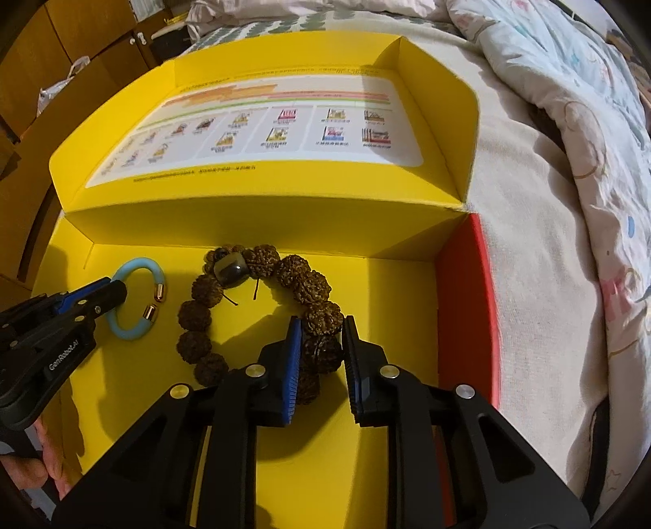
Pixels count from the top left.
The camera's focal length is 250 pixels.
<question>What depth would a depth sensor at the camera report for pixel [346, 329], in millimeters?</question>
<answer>107mm</answer>
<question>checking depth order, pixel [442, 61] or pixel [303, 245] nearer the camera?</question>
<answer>pixel [303, 245]</answer>
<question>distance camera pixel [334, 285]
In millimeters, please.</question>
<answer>147mm</answer>
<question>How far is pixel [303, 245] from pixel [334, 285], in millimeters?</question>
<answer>30mm</answer>
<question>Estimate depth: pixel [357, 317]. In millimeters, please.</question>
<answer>138mm</answer>
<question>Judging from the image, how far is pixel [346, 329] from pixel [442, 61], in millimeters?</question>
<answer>421mm</answer>
